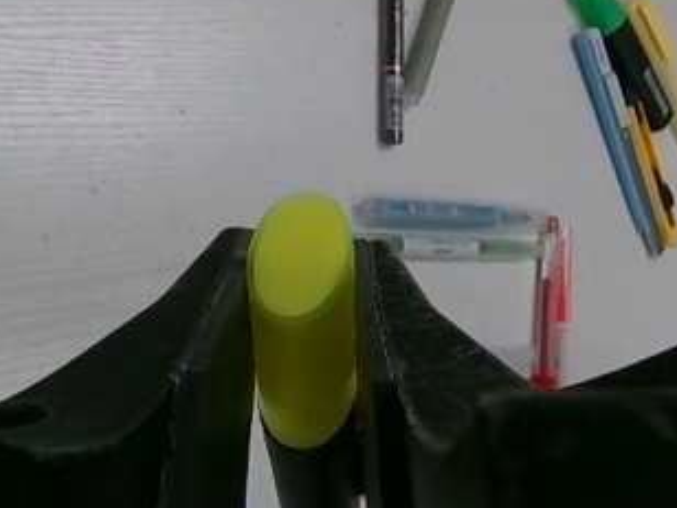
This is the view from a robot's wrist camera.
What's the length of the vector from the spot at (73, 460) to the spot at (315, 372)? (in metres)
0.09

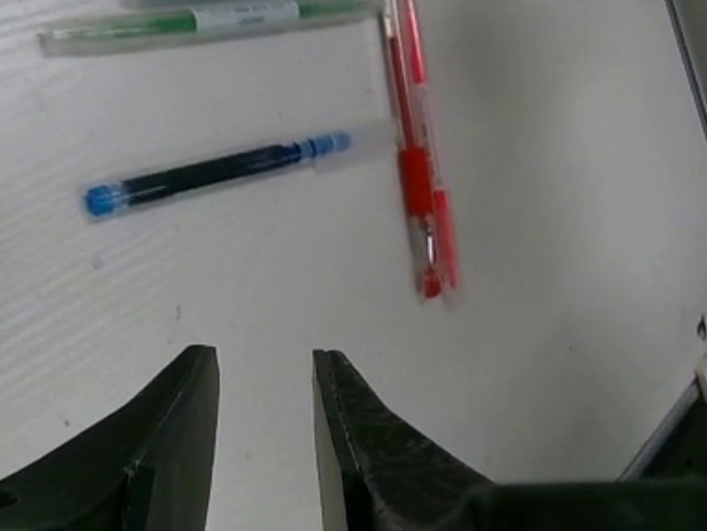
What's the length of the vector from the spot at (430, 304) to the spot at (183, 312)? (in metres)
0.12

